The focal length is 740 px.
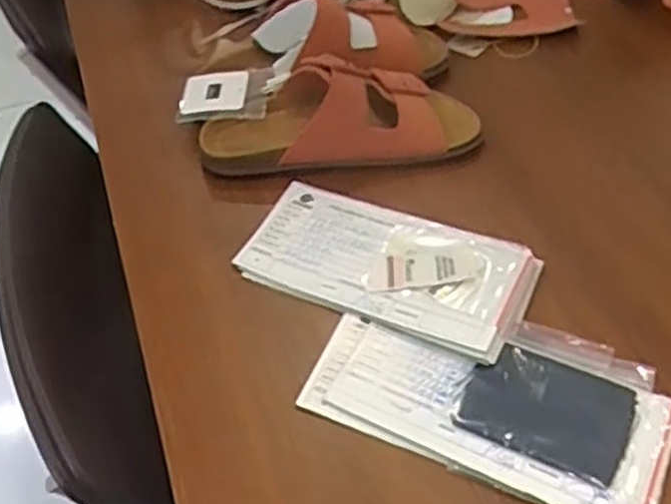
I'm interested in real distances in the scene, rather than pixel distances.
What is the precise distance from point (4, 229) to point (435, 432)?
26.72 inches

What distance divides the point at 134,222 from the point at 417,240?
279 mm

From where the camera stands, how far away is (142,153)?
33.57 inches

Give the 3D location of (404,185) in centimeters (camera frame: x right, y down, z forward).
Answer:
(6.3, -6.1, 68.1)

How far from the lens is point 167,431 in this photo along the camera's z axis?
511mm

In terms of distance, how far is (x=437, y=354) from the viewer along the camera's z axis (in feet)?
1.731

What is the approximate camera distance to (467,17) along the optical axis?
84.2 centimetres

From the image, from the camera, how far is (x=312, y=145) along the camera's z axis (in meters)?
0.660

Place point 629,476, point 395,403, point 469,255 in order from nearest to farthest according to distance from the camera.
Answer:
point 629,476
point 395,403
point 469,255

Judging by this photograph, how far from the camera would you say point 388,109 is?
2.234ft

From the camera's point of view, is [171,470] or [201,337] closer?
[171,470]

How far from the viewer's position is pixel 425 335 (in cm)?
53.7

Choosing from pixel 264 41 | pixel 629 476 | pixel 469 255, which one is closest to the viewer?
pixel 629 476

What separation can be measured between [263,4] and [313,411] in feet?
2.015

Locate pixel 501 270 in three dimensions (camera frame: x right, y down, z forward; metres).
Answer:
(0.126, 0.014, 0.566)

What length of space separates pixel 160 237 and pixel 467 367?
28.7 cm

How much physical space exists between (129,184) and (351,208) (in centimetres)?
28.1

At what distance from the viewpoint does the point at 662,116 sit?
28.62 inches

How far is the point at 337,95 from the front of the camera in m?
0.659

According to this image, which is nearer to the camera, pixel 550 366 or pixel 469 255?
pixel 550 366

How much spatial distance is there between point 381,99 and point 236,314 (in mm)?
250

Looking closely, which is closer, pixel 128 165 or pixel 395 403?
pixel 395 403

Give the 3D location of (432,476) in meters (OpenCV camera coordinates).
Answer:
(0.060, 0.140, 0.467)
